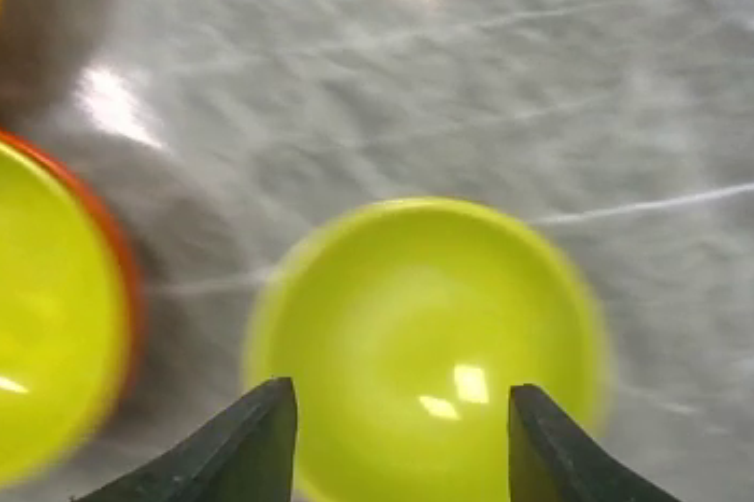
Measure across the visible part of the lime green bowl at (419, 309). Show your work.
Actual span ≈ 11.1 cm
Edge pixels: (302, 487), (540, 238)
Span in pixels = √((540 - 302)² + (487 - 238)²) = 344 px
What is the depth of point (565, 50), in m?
0.308
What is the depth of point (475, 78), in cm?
30.9
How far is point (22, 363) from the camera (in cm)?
30.0
